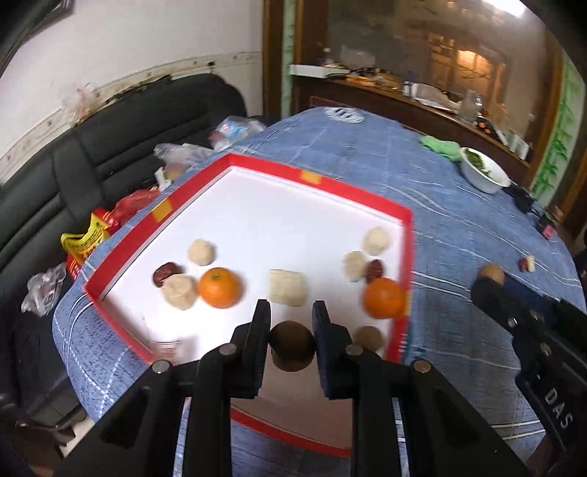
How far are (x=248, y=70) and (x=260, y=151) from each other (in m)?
1.316

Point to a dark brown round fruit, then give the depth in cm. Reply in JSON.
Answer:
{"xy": [292, 345], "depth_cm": 10.1}

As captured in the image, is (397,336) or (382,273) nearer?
(397,336)

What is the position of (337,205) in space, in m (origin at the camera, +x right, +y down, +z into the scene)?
(0.057, -0.052, 0.272)

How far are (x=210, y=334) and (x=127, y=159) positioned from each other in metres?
0.956

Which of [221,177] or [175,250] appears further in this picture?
[221,177]

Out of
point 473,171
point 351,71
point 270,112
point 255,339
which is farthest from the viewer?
point 270,112

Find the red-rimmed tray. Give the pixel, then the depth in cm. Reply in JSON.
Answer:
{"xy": [408, 235], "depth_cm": 22.4}

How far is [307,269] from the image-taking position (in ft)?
0.675

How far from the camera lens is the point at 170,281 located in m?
0.166

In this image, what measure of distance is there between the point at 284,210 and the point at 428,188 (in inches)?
10.20

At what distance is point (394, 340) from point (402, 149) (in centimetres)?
45.4

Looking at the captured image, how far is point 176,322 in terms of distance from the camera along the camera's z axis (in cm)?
16.1

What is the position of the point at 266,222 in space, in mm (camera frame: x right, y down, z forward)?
(-26, -27, 242)

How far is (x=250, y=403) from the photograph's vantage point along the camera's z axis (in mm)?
128

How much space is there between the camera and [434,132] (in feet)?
2.131

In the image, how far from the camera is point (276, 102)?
4.022 feet

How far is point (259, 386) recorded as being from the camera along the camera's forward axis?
0.070 m

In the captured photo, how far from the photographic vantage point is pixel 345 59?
2.881 ft
